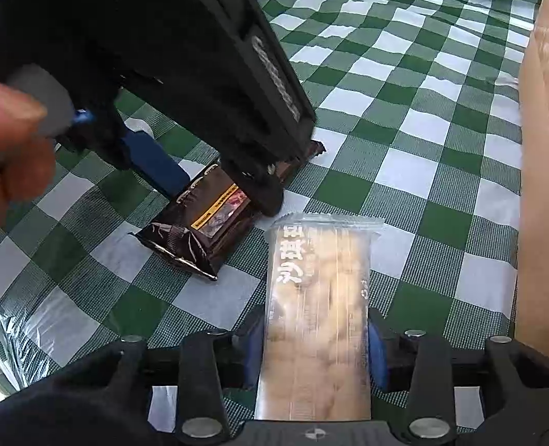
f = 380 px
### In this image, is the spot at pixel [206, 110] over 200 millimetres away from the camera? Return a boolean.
false

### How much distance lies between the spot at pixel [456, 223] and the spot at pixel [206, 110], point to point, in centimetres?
My estimate is 15.1 centimetres.

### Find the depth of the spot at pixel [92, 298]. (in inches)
About 7.2 inches from the camera.

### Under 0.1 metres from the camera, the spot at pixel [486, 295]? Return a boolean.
false

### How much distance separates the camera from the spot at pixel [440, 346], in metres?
I'd say 0.083 metres.

